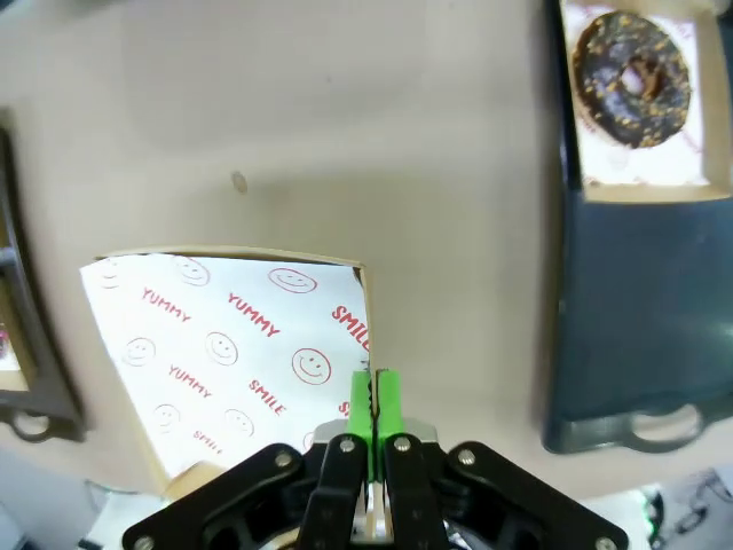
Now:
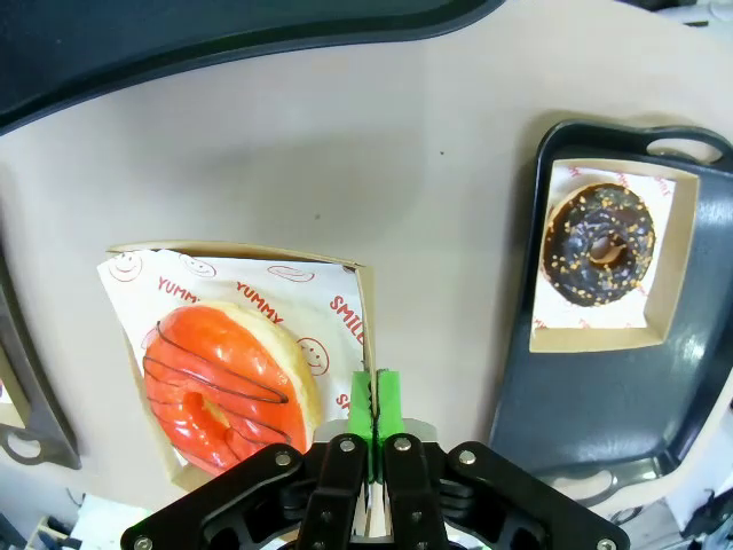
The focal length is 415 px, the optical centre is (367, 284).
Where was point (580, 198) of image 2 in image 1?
[597, 22]
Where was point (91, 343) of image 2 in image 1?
hidden
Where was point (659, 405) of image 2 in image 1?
out of view
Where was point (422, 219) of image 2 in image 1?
[439, 71]
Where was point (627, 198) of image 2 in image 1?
[645, 24]
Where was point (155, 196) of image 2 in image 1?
[164, 90]
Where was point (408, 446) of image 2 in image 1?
on the gripper
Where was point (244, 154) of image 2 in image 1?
[252, 31]
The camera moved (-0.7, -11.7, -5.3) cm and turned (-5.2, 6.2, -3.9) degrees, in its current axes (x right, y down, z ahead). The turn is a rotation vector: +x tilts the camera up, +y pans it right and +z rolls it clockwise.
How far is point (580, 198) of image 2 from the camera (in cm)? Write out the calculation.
Same point in image 1: (597, 22)
Lens distortion: too large to triangulate
Depth by eye ≈ 24.9 cm
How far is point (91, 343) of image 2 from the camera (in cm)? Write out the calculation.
Same point in image 1: hidden, so can't triangulate
Depth by eye ≈ 35.2 cm
